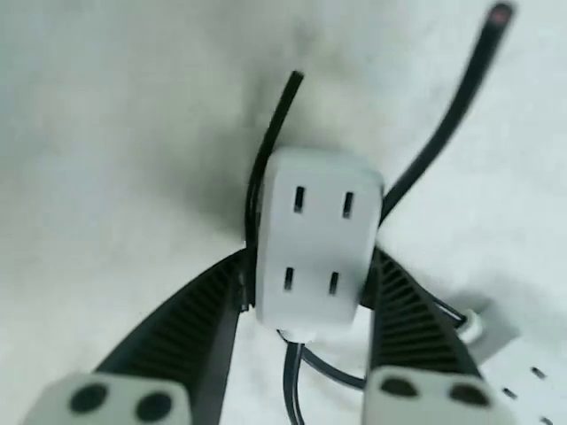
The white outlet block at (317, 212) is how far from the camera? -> About 10.5 cm
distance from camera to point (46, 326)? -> About 13.8 cm
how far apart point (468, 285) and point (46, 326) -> About 14.9 cm
